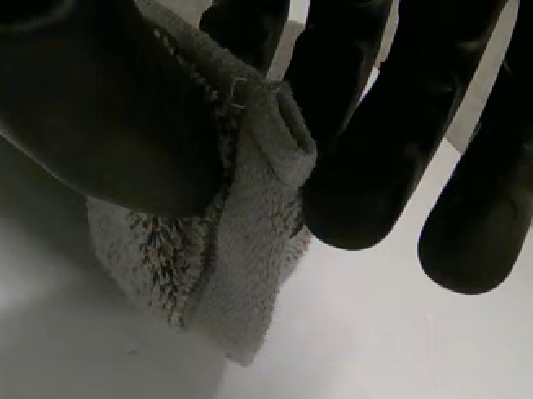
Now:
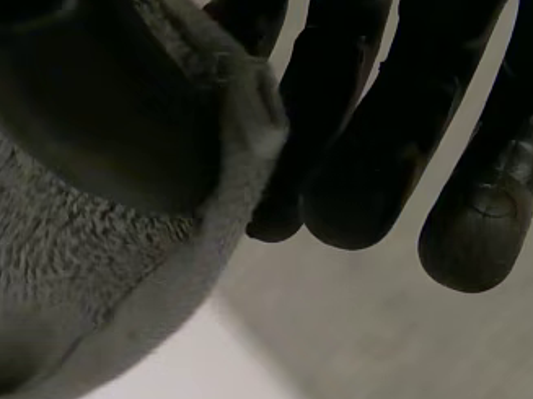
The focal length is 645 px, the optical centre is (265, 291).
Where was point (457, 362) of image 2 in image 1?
out of view
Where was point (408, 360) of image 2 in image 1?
out of view
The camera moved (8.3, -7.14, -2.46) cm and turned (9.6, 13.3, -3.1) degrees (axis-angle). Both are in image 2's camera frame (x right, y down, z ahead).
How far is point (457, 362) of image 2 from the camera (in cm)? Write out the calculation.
In image 1: out of view, so can't triangulate
Estimated depth ≈ 68.5 cm
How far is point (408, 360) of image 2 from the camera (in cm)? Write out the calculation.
In image 1: out of view, so can't triangulate
Estimated depth ≈ 69.9 cm
